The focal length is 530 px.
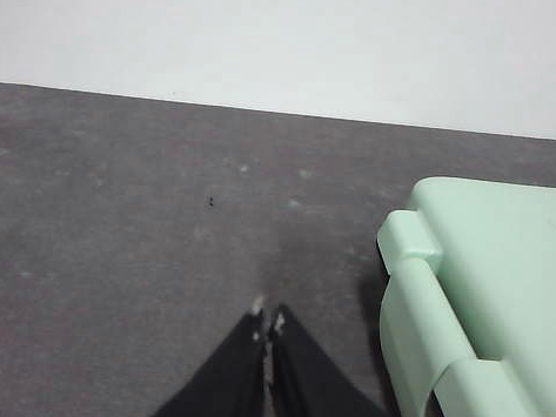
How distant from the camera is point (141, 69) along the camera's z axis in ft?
2.237

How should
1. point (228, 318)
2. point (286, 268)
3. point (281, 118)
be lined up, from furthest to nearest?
point (281, 118) > point (286, 268) > point (228, 318)

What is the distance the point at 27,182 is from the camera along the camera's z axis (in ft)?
1.506

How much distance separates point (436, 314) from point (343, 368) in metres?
0.087

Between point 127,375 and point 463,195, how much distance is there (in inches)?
8.85

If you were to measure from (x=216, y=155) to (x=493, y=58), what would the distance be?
0.396 metres

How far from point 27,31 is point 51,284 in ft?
1.433

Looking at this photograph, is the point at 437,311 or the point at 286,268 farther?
the point at 286,268

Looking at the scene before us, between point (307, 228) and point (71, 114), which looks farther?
point (71, 114)

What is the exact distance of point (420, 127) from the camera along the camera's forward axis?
2.402 ft

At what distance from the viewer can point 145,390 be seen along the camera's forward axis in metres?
0.281

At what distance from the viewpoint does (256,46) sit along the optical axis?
67.4 centimetres

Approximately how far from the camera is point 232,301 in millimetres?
355

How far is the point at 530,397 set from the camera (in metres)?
0.200

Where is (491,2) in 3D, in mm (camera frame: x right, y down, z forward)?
(264, -255, 662)

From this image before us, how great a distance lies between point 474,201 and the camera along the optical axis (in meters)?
0.329

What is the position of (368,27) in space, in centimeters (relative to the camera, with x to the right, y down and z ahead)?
(11.4, -22.8, 67.0)

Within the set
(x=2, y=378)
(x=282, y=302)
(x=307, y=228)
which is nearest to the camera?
(x=2, y=378)

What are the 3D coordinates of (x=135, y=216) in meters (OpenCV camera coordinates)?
(-0.116, 0.007, 0.432)

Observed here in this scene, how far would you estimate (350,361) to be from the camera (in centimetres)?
32.1

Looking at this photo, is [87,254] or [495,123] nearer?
[87,254]

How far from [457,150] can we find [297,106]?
0.213 m

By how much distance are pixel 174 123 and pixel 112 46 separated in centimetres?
13.8
